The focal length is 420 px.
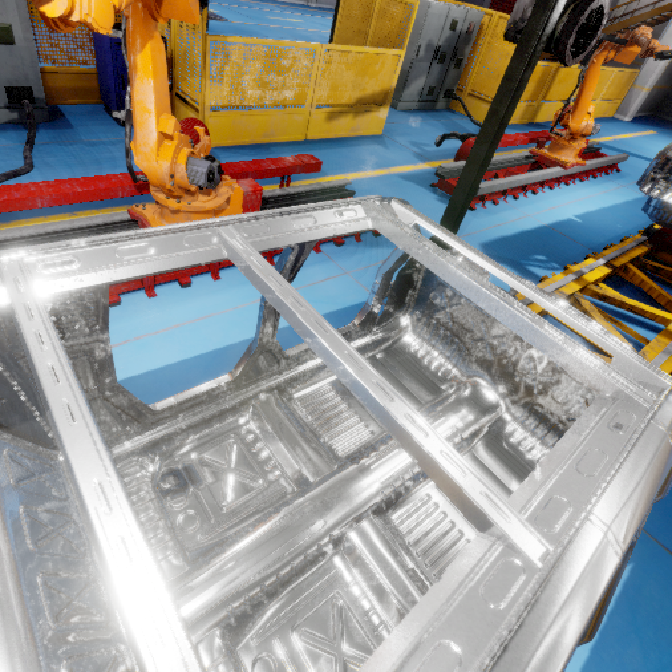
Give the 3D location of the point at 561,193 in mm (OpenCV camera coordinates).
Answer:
(4199, -2706, 8187)

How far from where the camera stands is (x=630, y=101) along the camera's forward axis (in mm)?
15122

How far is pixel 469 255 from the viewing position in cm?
171

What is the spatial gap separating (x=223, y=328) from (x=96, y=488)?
2.98 meters

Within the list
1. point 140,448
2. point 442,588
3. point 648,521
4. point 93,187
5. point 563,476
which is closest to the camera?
point 442,588

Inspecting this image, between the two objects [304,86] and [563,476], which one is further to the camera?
[304,86]

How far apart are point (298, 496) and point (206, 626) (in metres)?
0.70

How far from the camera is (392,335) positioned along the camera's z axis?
336 centimetres

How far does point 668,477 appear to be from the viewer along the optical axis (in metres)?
1.99

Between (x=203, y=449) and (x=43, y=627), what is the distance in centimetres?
123

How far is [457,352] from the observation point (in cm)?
316

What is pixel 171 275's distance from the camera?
3856 millimetres

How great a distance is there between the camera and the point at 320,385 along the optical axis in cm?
300

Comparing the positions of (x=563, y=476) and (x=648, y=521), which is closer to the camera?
(x=563, y=476)

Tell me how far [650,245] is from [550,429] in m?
5.37

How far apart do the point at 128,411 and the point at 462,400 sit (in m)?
2.12

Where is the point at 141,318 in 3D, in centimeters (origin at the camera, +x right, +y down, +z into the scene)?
(-166, -16, 350)

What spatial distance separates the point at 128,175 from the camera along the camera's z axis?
156 inches

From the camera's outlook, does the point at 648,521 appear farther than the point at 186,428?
Yes

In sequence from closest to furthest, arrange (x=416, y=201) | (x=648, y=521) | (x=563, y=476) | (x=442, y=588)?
(x=442, y=588) < (x=563, y=476) < (x=648, y=521) < (x=416, y=201)

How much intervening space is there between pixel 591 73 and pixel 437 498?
785cm

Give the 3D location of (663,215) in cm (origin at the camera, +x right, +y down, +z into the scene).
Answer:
(485, -181, 662)

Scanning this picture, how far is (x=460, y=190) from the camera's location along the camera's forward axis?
5000 mm
